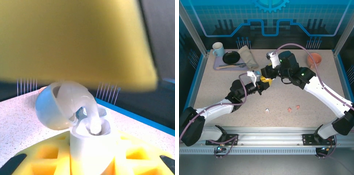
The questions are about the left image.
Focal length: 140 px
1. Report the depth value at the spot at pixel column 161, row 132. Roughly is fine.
Roughly 59 centimetres.
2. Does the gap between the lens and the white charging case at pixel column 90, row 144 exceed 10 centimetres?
No.
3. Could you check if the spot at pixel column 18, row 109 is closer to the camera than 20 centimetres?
No.
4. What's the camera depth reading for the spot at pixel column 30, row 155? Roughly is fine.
Roughly 6 centimetres.
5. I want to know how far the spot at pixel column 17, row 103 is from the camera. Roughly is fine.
Roughly 60 centimetres.
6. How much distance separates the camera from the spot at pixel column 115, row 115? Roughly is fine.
Roughly 65 centimetres.
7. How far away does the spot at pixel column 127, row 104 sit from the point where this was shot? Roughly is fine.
Roughly 72 centimetres.
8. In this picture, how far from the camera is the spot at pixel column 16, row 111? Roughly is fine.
Roughly 55 centimetres.
